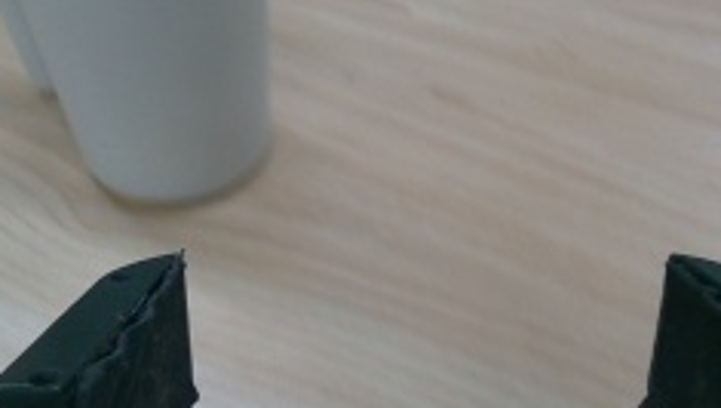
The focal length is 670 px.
<question>Is the camera more than 85 mm away from the mug at pixel (161, 35)? Yes or no?</question>
<answer>Yes</answer>
<question>Depth order question: does the surface at (29, 292) come after the surface at (332, 173) going away from the camera? Yes or no?</question>
<answer>No</answer>
<question>When you look at this photo, can you tell me which of the two, the surface at (185, 44) or the surface at (259, 136), is positioned farther away from the camera that took it?</question>
<answer>The surface at (259, 136)</answer>
<question>Tell me the distance from the viewpoint to the surface at (676, 213).</question>
<answer>249 mm</answer>
